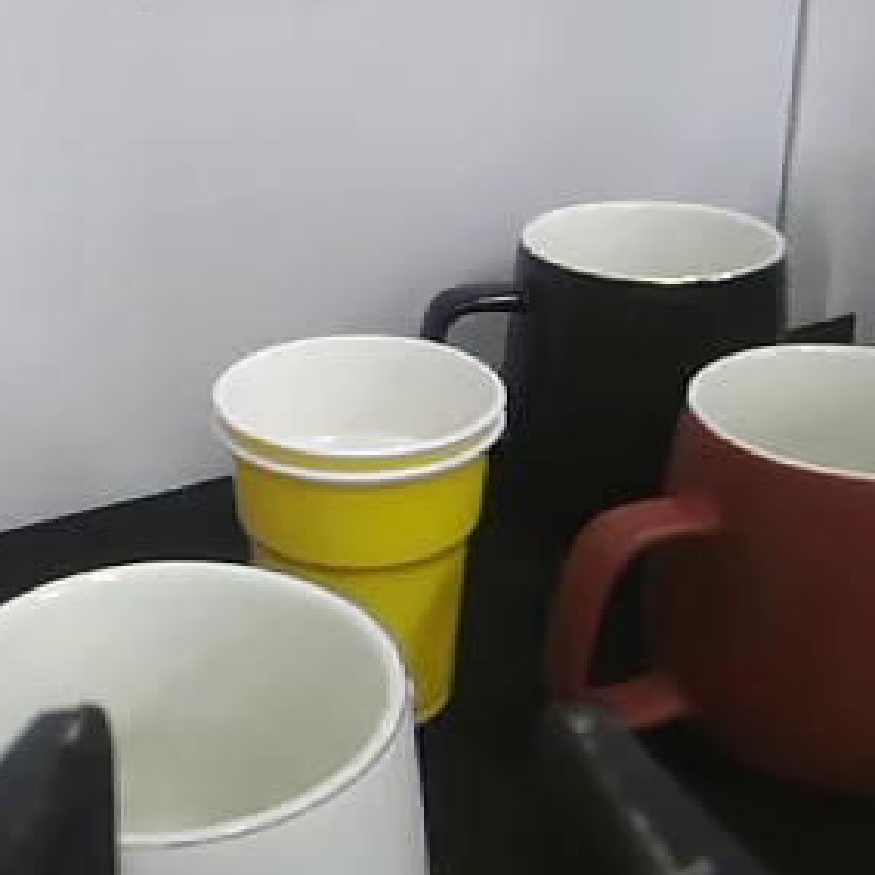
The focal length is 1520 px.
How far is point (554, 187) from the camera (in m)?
0.56
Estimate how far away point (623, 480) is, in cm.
47.0
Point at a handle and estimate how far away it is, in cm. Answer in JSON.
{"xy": [613, 536], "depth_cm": 35.2}
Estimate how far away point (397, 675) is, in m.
0.26
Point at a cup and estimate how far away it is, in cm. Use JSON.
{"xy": [848, 582], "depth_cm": 34.1}
